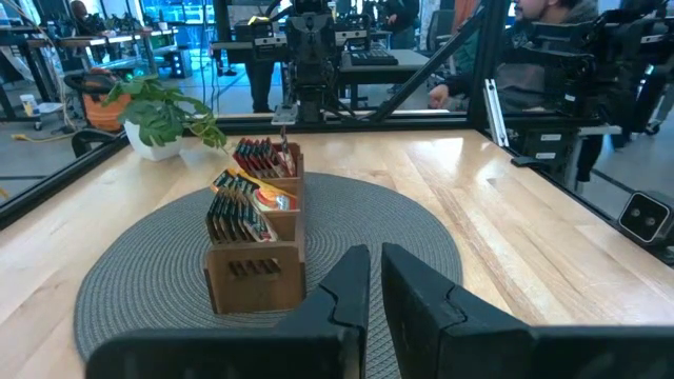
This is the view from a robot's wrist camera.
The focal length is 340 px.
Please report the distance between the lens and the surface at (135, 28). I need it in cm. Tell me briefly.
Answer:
It's about 342.8cm away.
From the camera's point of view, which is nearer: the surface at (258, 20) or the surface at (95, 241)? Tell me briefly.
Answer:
the surface at (95, 241)
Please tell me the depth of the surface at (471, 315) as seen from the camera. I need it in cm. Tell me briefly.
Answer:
6.2cm.
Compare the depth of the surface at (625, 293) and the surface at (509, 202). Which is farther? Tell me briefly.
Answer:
The surface at (509, 202) is further away.
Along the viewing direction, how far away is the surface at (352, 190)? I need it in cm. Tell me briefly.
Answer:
The camera is 48.0cm from the surface at (352, 190).
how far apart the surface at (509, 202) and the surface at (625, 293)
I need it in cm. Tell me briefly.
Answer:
Just about 16.7cm.
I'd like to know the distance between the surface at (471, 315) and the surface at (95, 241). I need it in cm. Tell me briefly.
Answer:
The distance is about 43.5cm.
